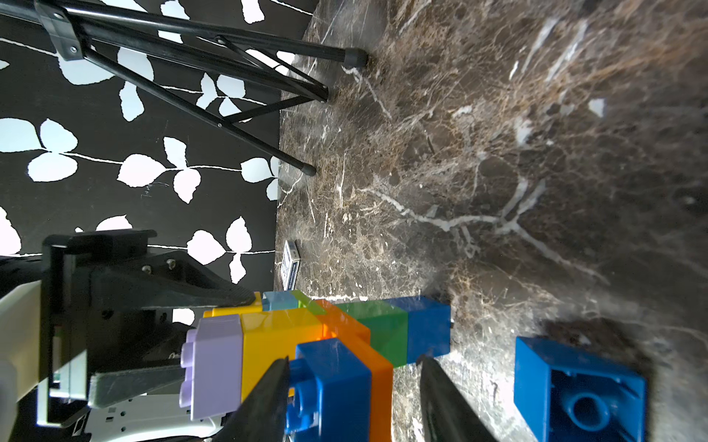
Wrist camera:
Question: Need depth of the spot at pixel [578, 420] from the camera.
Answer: Around 97 mm.

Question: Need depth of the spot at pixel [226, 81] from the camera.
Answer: Around 743 mm.

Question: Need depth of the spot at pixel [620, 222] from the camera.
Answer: Around 102 mm.

